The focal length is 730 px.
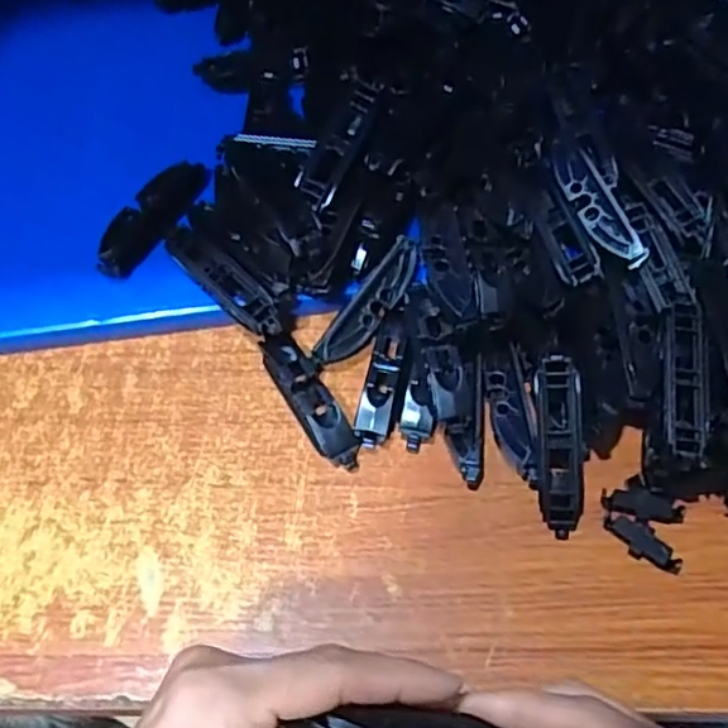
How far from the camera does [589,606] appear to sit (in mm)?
314

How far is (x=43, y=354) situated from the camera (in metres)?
0.375

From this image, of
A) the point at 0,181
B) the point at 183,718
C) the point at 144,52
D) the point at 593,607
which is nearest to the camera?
the point at 183,718

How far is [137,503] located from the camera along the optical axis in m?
0.336

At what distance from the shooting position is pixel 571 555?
12.78 inches

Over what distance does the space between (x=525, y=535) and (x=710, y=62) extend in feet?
1.045

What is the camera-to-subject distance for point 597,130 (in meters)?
0.370

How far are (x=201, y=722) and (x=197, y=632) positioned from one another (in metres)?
0.116

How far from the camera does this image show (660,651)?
0.305 metres

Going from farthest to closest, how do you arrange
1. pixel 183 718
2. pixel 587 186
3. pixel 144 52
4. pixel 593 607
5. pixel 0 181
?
pixel 144 52
pixel 0 181
pixel 587 186
pixel 593 607
pixel 183 718

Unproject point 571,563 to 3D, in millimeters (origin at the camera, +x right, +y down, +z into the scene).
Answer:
(92, 89, 323)

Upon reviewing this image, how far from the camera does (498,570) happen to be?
32.1cm

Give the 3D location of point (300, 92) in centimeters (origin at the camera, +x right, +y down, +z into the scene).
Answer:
(-3.9, -16.4, 43.8)

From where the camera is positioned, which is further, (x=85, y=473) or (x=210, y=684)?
(x=85, y=473)

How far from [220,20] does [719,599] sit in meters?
0.437

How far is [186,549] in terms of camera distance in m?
0.325

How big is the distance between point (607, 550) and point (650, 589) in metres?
0.023

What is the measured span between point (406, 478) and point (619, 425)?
0.357 feet

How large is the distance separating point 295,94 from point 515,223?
0.175 m

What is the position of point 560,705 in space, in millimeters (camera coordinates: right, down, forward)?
(61, 107, 227)

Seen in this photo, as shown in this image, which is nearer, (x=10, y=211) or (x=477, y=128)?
(x=477, y=128)

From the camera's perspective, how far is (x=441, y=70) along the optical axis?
1.326 ft

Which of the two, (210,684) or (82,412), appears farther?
(82,412)
